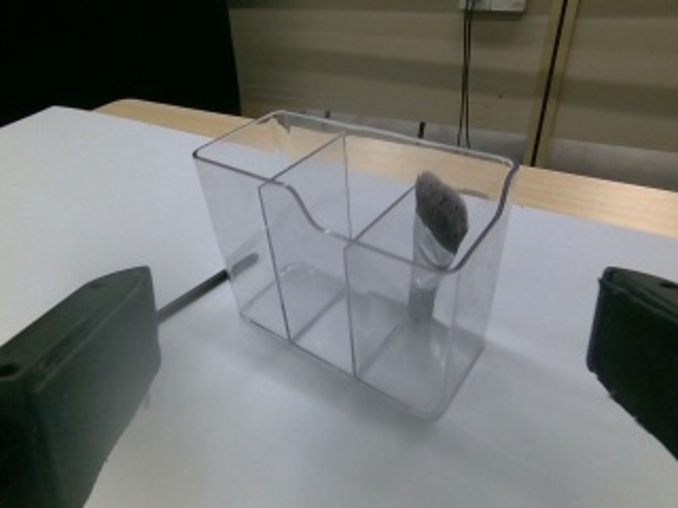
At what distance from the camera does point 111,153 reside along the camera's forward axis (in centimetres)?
45.4

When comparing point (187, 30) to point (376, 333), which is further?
point (187, 30)

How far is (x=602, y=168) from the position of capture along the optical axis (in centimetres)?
153.1

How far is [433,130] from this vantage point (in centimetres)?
175.4

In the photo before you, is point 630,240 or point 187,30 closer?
point 630,240

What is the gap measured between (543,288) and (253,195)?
174 millimetres

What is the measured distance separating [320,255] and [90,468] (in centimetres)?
12.8

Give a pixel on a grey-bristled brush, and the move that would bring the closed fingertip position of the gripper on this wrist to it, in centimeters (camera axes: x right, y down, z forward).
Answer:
(437,225), offset (2.1, -1.4, 1.9)

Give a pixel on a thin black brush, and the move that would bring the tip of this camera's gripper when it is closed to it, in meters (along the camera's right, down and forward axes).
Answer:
(195, 293), offset (-0.094, 0.018, 0.165)

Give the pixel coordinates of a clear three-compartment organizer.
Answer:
(308,227)

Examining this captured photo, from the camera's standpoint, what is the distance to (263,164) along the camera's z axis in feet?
0.78

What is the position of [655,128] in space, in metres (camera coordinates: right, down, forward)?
(0.836, -0.333, 1.218)

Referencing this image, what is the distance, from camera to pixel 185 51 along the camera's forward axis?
117.5 centimetres

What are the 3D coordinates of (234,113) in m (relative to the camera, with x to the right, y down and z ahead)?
(-0.322, -0.433, 1.404)

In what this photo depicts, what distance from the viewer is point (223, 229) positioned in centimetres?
22.1

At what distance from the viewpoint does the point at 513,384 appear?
0.21 meters

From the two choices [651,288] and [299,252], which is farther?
[299,252]

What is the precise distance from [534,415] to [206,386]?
153mm

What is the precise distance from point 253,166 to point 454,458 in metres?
0.16

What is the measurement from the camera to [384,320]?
0.603ft
